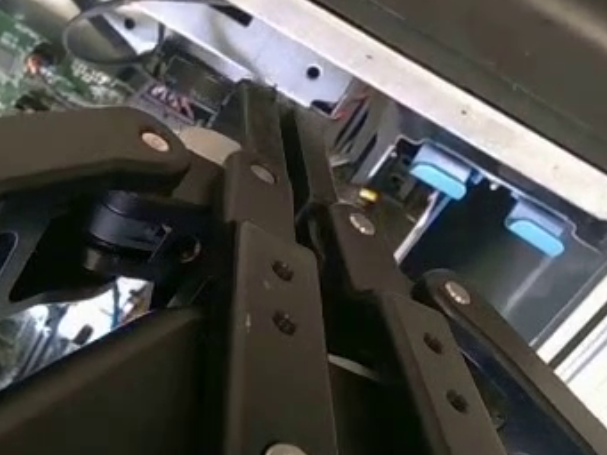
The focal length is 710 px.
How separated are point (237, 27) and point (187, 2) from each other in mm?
21

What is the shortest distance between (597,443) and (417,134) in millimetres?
116

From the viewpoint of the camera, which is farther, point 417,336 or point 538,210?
point 538,210

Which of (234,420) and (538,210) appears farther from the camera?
(538,210)

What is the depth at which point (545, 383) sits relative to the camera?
0.367 ft

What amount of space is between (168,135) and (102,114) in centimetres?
1.3

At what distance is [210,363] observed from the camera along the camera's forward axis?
8.3 centimetres

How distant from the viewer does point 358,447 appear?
87 millimetres

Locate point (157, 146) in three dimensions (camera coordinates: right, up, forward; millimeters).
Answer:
(-24, 13, 115)

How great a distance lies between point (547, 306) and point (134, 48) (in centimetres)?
22.8

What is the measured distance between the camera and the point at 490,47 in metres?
0.174

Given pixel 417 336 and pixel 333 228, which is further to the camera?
pixel 333 228

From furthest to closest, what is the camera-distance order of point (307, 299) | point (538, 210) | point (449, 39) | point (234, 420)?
1. point (538, 210)
2. point (449, 39)
3. point (307, 299)
4. point (234, 420)

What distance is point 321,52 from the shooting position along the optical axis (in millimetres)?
180

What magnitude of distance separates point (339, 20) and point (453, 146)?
0.051 m

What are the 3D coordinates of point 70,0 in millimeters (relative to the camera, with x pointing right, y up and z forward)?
(-120, 117, 346)

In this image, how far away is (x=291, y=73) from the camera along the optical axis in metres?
0.255

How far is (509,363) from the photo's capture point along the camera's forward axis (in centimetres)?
11.3

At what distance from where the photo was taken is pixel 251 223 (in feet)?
0.349

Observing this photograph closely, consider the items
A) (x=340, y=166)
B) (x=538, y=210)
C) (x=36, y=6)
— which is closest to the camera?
(x=538, y=210)

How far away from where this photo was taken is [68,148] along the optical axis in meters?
0.098

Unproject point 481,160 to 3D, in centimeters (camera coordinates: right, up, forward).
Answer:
(5.0, 1.9, 20.3)

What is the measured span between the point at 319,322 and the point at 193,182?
40 millimetres
